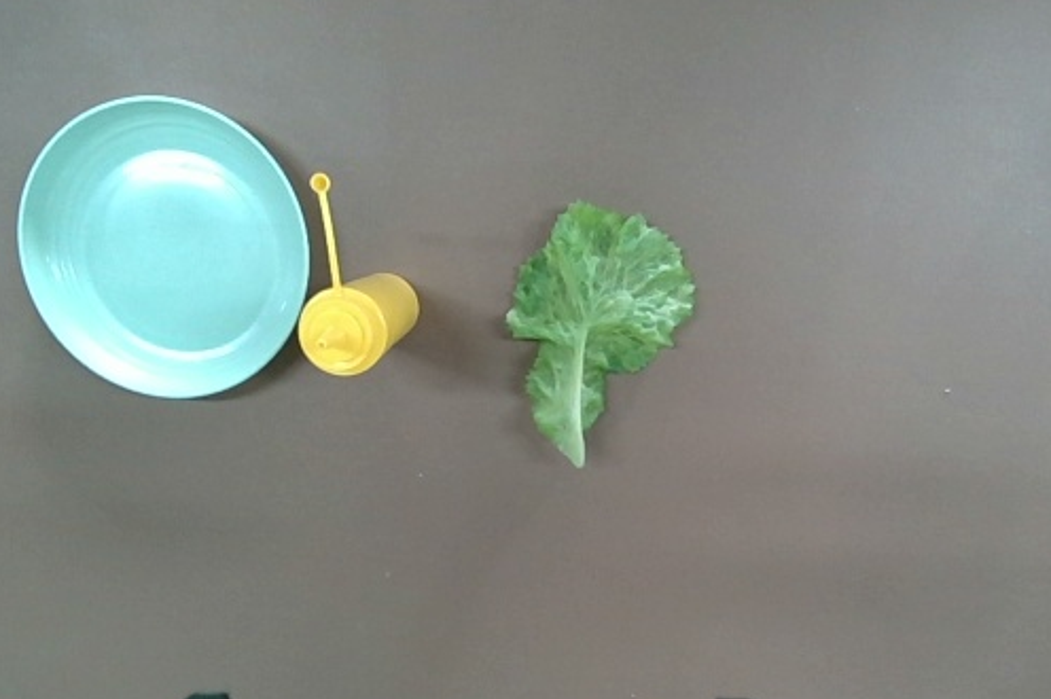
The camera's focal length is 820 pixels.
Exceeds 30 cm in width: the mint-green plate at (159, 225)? no
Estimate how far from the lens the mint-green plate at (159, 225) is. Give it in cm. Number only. 56.3
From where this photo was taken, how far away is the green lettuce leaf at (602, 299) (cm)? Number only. 55.2
